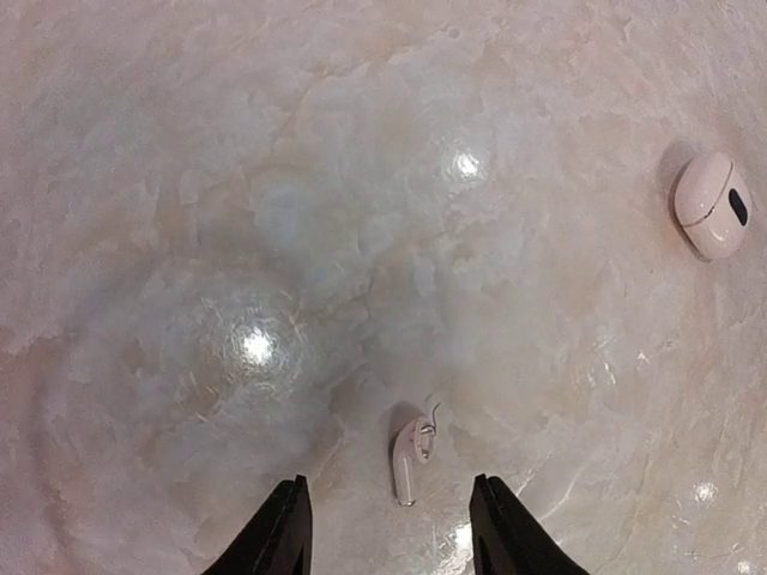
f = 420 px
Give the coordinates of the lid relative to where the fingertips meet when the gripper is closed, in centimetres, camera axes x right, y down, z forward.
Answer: 15.0, -10.4, 5.9
